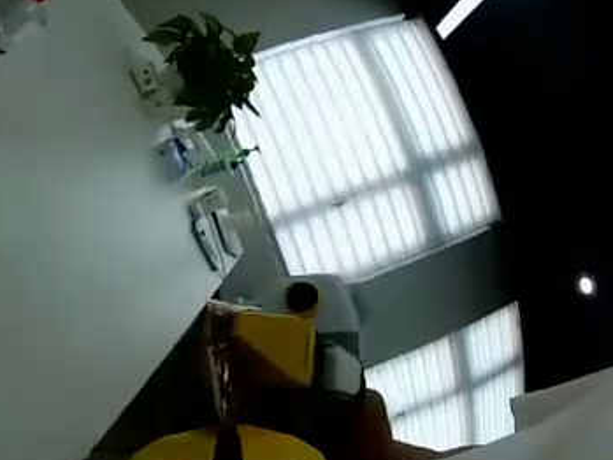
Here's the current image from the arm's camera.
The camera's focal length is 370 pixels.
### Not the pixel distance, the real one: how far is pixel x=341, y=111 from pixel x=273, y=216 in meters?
0.88 m

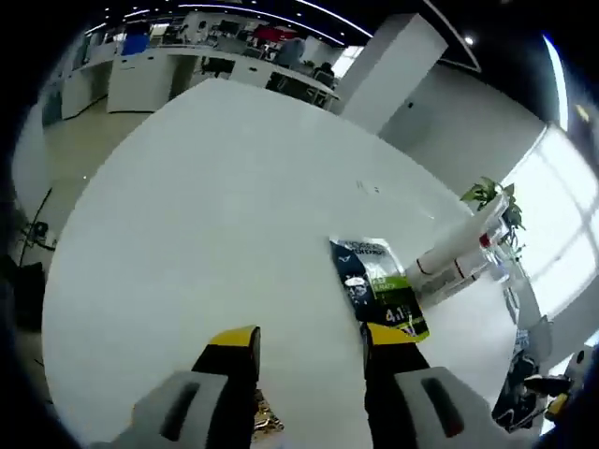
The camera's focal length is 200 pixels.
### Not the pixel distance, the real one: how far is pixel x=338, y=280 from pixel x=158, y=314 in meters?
0.18 m

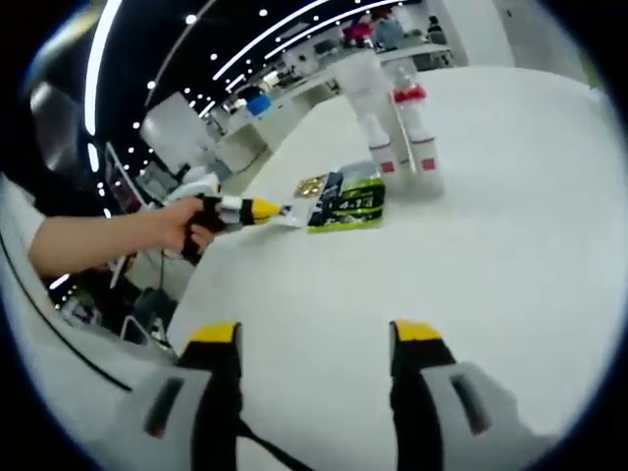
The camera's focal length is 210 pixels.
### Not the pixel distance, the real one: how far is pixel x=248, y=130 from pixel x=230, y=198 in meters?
3.66 m

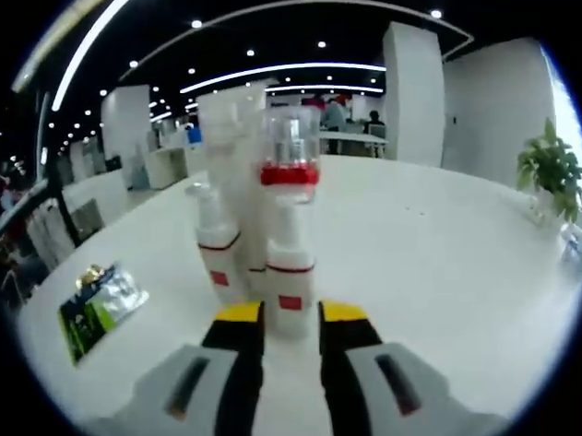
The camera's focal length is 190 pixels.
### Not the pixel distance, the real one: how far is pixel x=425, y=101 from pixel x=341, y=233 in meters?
2.54 m

